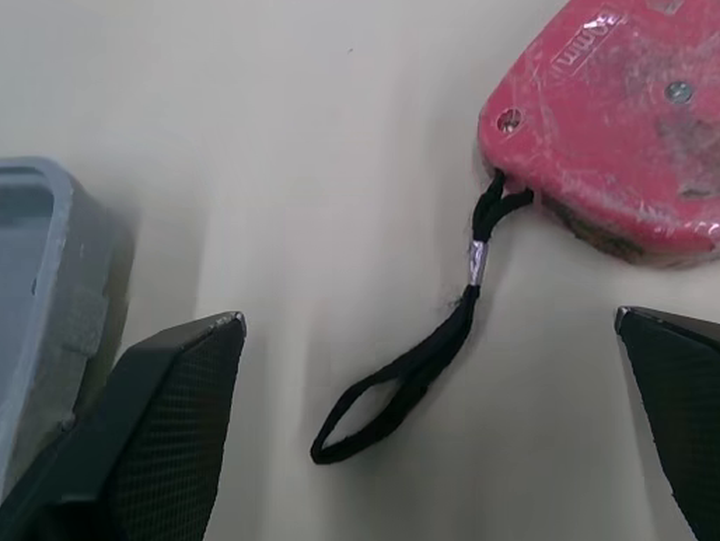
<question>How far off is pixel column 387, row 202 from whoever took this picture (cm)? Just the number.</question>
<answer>13</answer>
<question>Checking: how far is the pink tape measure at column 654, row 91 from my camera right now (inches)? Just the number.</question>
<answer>4</answer>
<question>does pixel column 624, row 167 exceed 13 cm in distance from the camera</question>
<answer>Nope</answer>
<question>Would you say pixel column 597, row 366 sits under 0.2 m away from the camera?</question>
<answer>Yep</answer>
